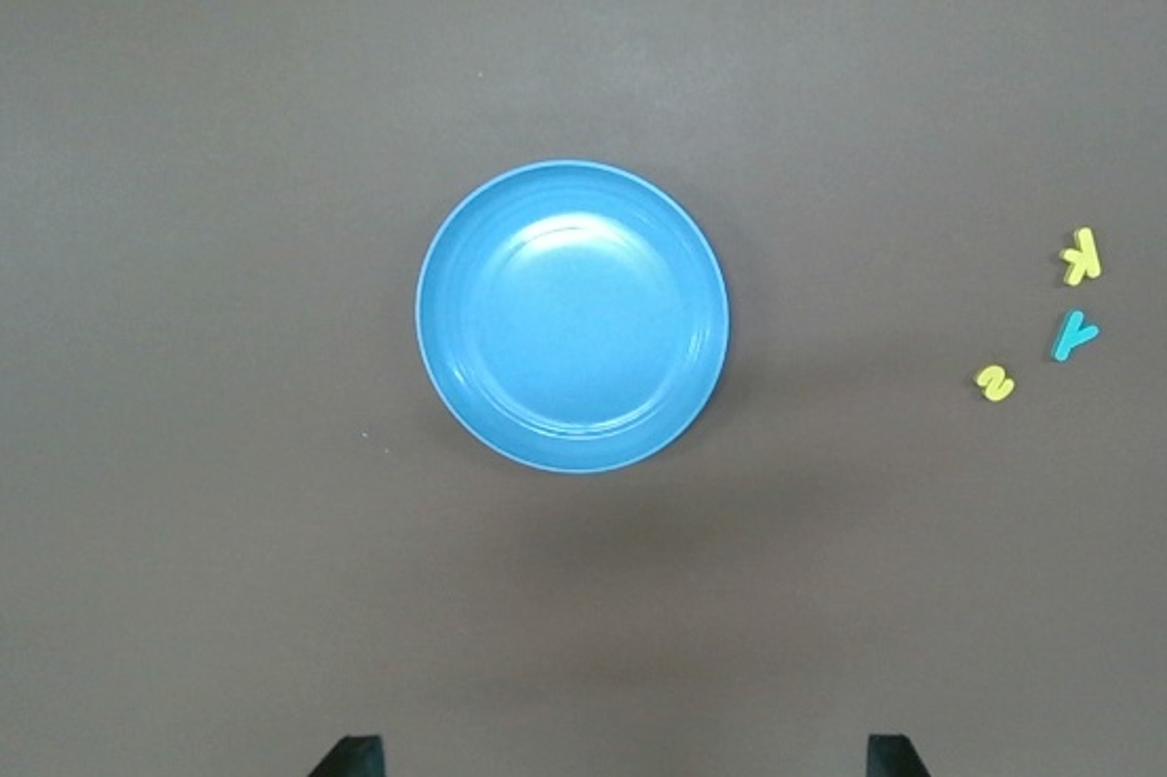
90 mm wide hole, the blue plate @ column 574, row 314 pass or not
No.
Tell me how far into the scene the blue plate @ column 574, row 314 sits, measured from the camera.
53.4 cm.
